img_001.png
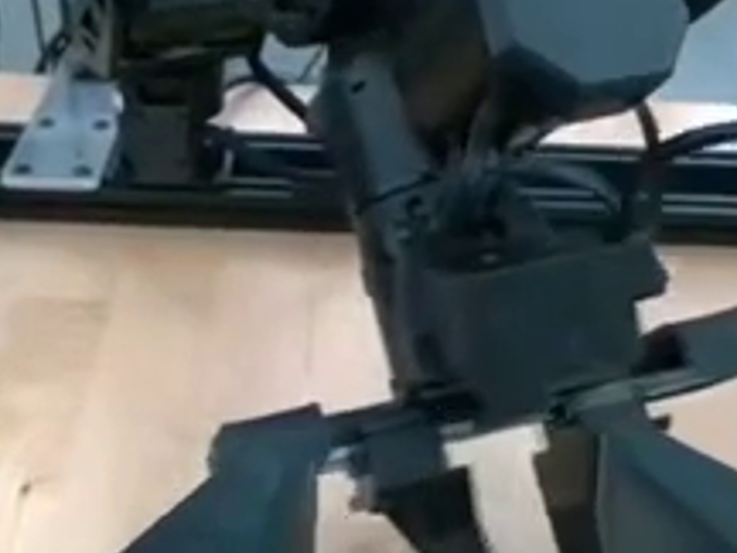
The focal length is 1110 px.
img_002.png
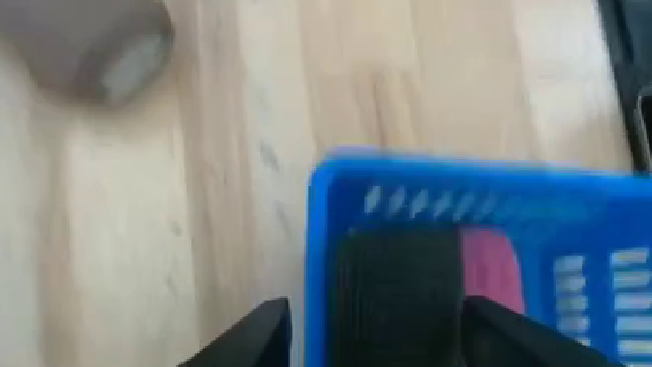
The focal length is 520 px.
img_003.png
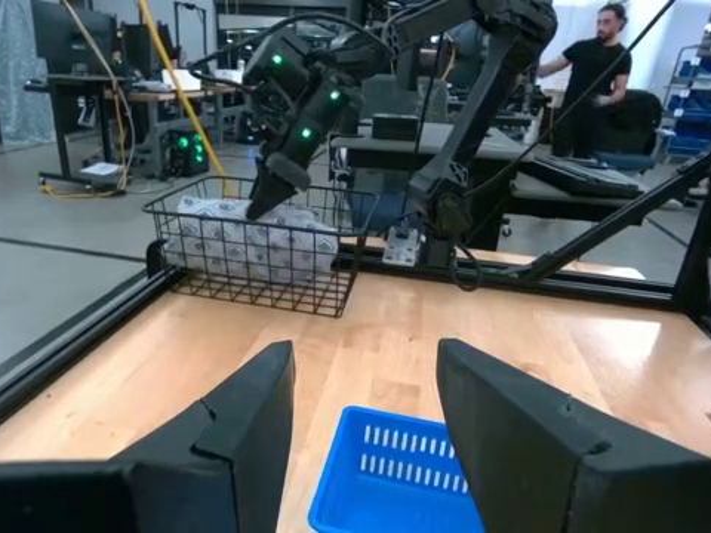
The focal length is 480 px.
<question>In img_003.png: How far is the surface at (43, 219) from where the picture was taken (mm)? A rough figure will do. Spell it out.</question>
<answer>three thousand one hundred ninety-four millimetres</answer>
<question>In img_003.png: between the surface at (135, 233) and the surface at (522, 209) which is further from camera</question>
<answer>the surface at (135, 233)</answer>
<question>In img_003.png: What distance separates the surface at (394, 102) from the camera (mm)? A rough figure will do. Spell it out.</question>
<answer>one thousand one hundred seventy-eight millimetres</answer>
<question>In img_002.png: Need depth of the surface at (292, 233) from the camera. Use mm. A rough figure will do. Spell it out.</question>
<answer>one hundred eighty millimetres</answer>
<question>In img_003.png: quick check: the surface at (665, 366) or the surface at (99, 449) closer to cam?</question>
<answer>the surface at (99, 449)</answer>
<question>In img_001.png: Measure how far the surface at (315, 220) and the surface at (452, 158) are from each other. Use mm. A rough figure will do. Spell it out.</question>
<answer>two hundred sixty-two millimetres</answer>
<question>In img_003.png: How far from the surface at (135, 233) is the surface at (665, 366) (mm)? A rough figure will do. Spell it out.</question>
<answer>three thousand one hundred forty-four millimetres</answer>
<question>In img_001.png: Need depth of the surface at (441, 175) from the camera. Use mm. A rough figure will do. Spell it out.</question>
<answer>three hundred twenty-four millimetres</answer>
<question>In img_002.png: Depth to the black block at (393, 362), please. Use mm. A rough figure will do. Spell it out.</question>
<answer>one hundred seventeen millimetres</answer>
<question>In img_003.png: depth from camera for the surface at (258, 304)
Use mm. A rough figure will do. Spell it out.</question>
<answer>six hundred thirty millimetres</answer>
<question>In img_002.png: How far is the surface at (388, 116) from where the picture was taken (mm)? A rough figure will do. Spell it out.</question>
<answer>two hundred millimetres</answer>
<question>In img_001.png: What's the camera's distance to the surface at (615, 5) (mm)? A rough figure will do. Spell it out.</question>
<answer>two hundred ninety-three millimetres</answer>
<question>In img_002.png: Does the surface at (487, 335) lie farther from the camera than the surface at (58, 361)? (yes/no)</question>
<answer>no</answer>
